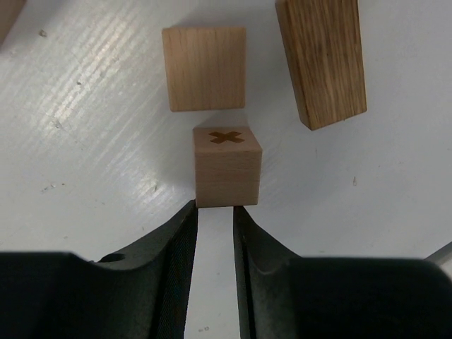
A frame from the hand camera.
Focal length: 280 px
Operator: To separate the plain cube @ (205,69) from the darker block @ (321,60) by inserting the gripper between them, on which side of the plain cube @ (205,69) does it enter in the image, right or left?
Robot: right
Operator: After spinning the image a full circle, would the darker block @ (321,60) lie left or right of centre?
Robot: right
